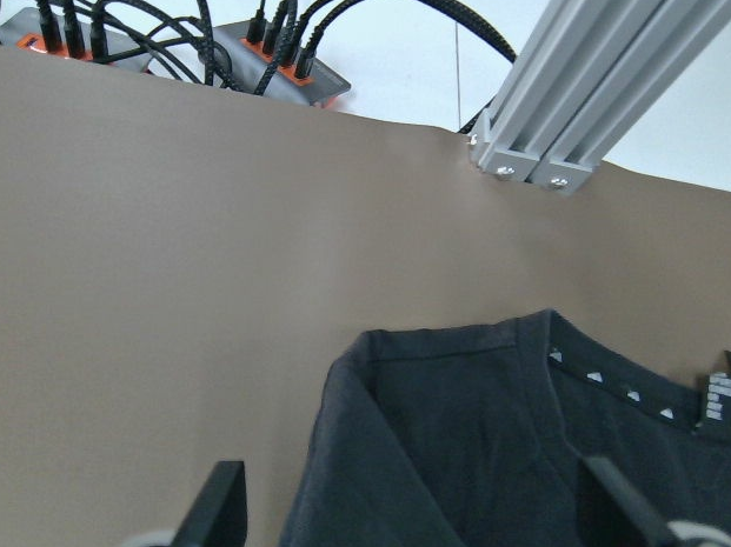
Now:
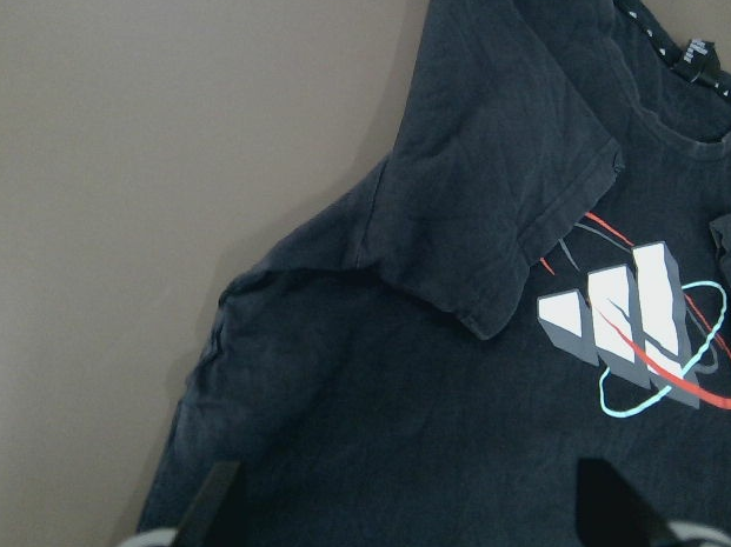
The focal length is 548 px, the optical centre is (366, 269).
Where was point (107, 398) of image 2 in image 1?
out of view
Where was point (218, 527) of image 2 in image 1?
on the gripper
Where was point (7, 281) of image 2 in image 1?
out of view
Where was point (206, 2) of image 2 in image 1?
out of view
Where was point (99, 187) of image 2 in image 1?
out of view
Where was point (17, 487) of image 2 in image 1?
out of view
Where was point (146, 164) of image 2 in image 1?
out of view
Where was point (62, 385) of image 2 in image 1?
out of view
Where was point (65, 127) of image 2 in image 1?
out of view
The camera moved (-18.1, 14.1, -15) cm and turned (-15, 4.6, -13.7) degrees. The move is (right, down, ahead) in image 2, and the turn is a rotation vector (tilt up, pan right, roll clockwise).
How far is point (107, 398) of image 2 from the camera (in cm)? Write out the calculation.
Match in image 1: out of view, so can't triangulate
Depth: about 29.6 cm
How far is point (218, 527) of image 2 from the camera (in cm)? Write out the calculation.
Match in image 1: it moves with the camera, so can't triangulate
Depth: about 11.8 cm
